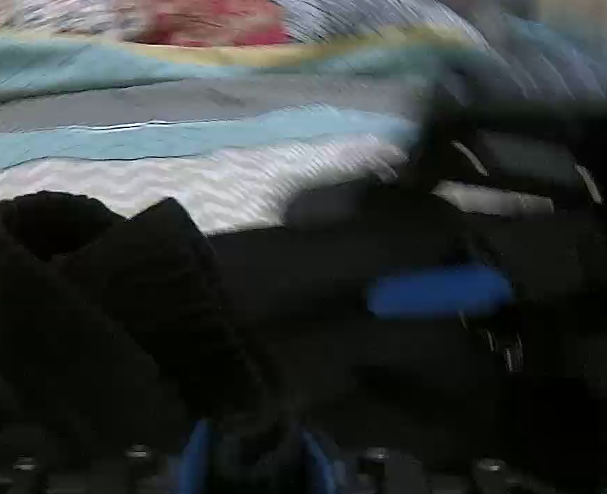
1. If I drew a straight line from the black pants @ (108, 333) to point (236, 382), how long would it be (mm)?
43 millimeters
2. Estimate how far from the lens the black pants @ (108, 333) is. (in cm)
14.9 centimeters
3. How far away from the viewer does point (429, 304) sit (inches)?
7.5 inches
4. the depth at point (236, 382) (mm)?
150 millimeters
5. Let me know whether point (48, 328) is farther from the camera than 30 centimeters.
nope
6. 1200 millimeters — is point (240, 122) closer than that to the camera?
yep
